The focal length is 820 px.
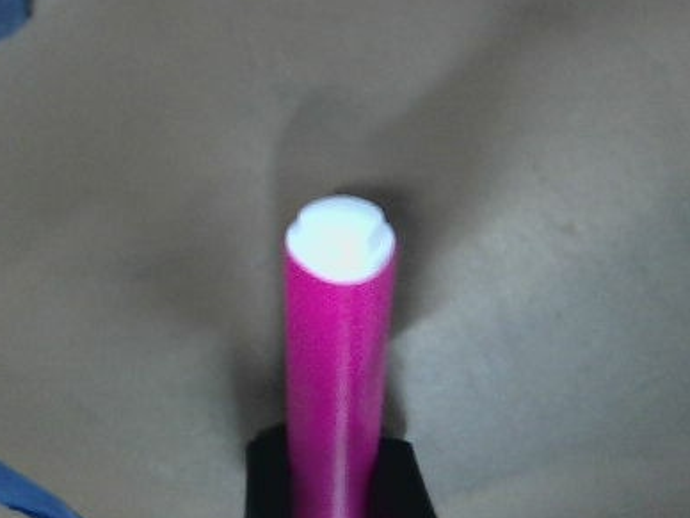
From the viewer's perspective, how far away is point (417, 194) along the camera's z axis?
0.404ft

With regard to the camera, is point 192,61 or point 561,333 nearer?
point 192,61

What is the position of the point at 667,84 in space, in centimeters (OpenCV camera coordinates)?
(4.4, -2.4, 11.5)

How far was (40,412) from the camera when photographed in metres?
0.145

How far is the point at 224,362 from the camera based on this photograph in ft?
0.462

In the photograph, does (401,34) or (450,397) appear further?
(450,397)

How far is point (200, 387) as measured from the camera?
5.67 inches

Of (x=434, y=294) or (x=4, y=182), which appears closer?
(x=4, y=182)

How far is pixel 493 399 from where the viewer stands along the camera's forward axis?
0.152 meters

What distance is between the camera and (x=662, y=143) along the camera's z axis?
12.1 centimetres

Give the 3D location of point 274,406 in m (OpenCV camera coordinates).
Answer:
(-0.013, 0.026, 0.148)

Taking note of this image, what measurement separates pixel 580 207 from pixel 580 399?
43 mm

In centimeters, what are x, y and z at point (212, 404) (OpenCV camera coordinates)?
(-2.4, 2.6, 14.7)

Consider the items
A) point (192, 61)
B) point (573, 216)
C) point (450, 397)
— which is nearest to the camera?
point (192, 61)

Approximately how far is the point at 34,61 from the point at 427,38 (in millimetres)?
52

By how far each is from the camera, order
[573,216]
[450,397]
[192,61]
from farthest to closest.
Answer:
[450,397], [573,216], [192,61]

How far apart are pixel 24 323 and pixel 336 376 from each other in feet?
0.171

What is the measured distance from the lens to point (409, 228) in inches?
4.99

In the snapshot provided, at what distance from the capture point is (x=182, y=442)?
0.499ft

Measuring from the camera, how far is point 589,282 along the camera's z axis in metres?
0.137

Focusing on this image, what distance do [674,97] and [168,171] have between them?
0.072 m

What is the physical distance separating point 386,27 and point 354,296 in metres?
0.036
